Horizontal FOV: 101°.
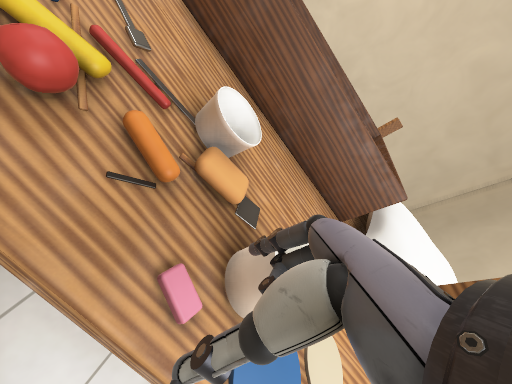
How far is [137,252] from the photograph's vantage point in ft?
0.650

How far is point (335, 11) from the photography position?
229.1 centimetres

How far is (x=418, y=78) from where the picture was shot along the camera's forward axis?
2.330 metres

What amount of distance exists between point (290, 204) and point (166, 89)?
307 mm

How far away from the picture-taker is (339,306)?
0.069m

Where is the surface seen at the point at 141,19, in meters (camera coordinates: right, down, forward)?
(-0.188, -0.283, 0.345)

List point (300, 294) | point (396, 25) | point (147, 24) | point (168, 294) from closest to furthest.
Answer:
point (300, 294) < point (168, 294) < point (147, 24) < point (396, 25)

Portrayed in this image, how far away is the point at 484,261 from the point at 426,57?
6.989 feet

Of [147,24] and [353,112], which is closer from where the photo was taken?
[147,24]

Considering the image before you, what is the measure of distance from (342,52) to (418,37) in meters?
0.727

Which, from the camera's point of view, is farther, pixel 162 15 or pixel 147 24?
pixel 162 15

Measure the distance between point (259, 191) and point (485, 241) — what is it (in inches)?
115.89

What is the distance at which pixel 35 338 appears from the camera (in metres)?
0.584

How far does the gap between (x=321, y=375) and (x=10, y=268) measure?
1.217ft

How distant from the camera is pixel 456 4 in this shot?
77.69 inches

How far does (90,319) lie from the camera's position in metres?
0.159

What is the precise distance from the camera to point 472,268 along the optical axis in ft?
6.603

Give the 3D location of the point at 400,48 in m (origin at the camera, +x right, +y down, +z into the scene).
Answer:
(1.555, -1.544, 2.259)

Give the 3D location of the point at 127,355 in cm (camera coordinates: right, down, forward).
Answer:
(-10.3, 13.2, 16.9)

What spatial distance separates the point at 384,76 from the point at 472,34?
2.465ft

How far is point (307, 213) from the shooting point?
0.491 metres

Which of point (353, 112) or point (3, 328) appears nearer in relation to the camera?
point (353, 112)

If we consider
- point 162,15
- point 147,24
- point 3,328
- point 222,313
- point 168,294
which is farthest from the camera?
point 3,328
